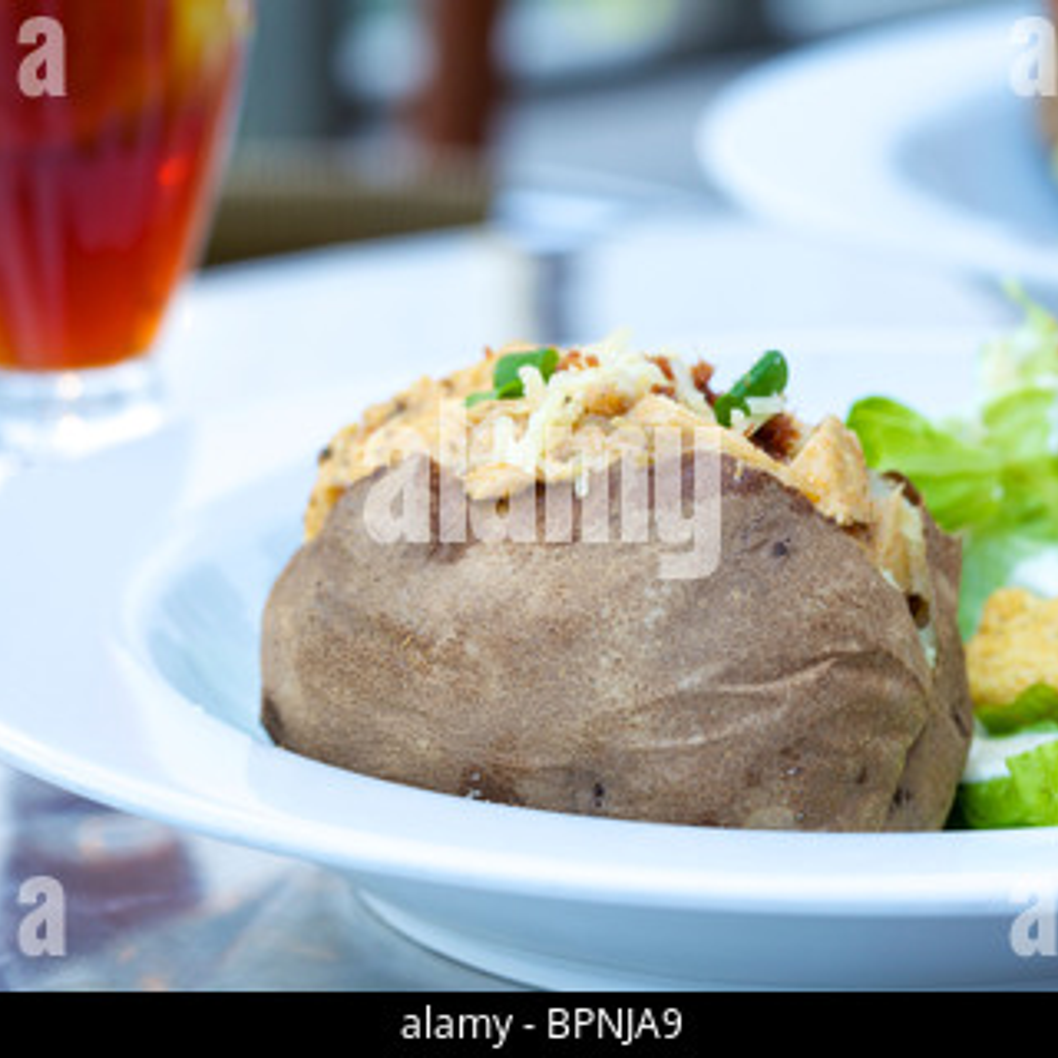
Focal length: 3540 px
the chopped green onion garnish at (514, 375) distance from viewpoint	21.5 inches
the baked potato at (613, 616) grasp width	2.7 inches
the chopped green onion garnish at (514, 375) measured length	0.6 inches
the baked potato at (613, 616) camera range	20.3 inches
